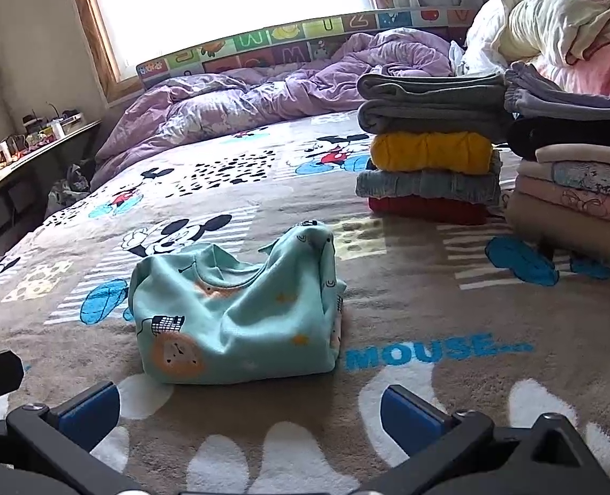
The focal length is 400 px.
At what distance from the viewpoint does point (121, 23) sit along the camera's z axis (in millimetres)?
1704

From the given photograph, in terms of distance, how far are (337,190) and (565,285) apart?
1.480 feet

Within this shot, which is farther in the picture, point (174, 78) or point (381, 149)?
point (174, 78)

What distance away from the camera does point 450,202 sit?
55.9cm

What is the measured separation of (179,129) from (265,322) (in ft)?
4.53

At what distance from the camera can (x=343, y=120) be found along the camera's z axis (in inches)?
52.60

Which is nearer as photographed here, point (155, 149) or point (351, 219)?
point (351, 219)

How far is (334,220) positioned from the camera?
2.096 feet

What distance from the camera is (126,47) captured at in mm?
1766

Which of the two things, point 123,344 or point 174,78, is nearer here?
point 123,344

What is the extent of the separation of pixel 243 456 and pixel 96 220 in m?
0.85

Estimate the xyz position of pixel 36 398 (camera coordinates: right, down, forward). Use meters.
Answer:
(-0.317, 0.175, 0.368)

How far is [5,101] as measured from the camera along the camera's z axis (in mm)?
1821

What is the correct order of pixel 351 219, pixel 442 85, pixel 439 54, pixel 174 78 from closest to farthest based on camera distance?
pixel 442 85
pixel 351 219
pixel 439 54
pixel 174 78

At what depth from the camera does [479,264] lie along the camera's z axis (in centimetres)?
46.3

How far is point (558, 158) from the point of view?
0.41 metres

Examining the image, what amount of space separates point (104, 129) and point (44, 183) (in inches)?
22.90

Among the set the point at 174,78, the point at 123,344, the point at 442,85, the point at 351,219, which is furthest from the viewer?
the point at 174,78

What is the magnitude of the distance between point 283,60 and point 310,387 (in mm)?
1714

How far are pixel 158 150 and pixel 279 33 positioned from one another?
78.5 centimetres

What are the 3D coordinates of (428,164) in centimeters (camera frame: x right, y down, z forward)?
(17.8, -12.0, 54.4)

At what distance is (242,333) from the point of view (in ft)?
1.14

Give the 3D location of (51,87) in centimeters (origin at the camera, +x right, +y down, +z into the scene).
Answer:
(-139.7, -97.0, 180.5)
